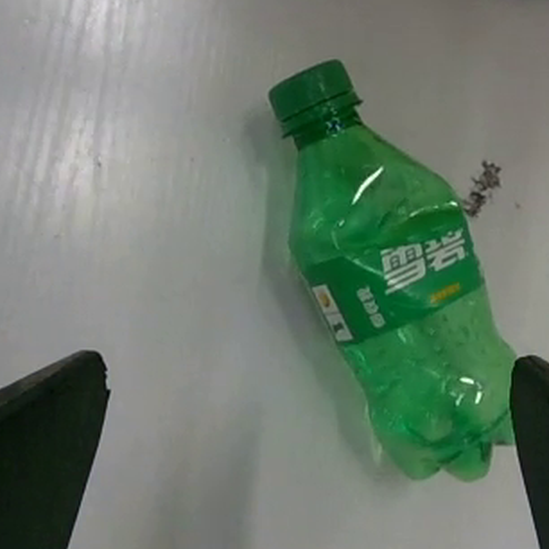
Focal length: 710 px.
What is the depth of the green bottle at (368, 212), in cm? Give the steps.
Physical size ≈ 16.2 cm
Edge pixels: (304, 73), (487, 468)
Apparent size = √((487 − 304)² + (468 − 73)²) = 435 px
Distance = focal length × physical size / apparent size = 710 × 16.2 / 435 = 26.4 cm
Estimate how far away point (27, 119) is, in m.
0.24
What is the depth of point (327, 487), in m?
0.29
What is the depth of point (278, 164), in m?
0.28
